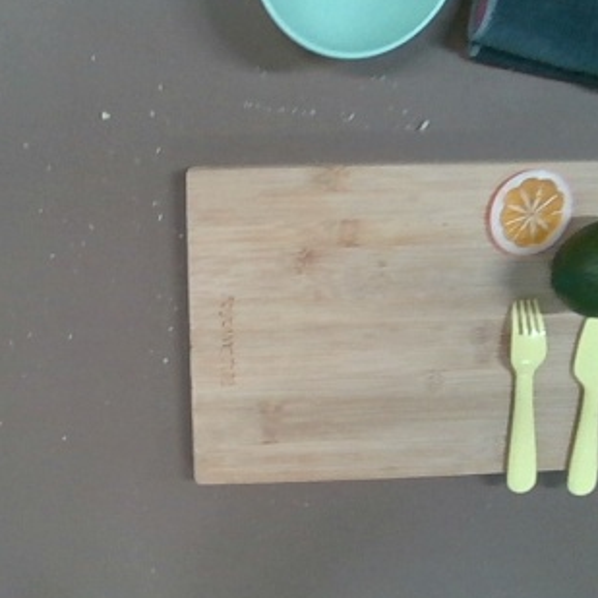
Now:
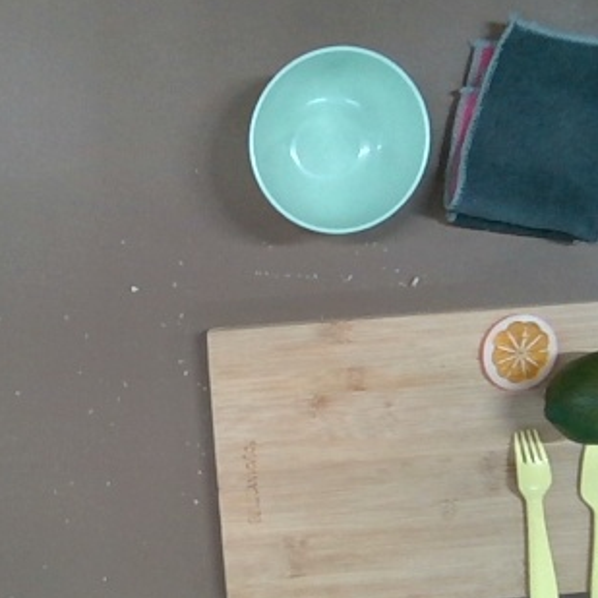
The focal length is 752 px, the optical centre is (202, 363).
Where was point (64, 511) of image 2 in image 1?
[21, 365]
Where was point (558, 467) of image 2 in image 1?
[554, 341]
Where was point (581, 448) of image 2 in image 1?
[582, 321]
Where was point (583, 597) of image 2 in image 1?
[560, 475]
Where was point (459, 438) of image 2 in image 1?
[454, 304]
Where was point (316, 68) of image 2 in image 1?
out of view
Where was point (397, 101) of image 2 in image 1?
out of view
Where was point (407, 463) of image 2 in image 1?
[396, 329]
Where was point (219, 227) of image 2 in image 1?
[206, 46]
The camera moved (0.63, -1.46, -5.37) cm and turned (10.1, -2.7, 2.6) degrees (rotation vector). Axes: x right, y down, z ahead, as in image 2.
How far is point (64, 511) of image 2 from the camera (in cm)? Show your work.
In image 1: (21, 365)
Lens distortion: small
With the camera's turn undone = (21, 365) rotated by (-10.1, 2.7, -2.6) degrees = (59, 506)
Shift in x = 59 - 64 = -5 px, too small to triangulate
Estimated depth: about 60.0 cm
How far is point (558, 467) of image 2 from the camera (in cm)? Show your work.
In image 1: (554, 341)
Lens distortion: small
With the camera's turn undone = (554, 341) rotated by (-10.1, 2.7, -2.6) degrees = (603, 458)
Shift in x = 603 - 558 = 45 px
Pixels from centre = 603 - 202 = 401 px
Depth = (focal length * move right - pixels from centre * move ahead) / shift = (752 * 0.63 - 401 * (-5.37)) / 45 = (473.76 - (-2153.37)) / 45 = 2627.13 / 45 = 58.4 cm
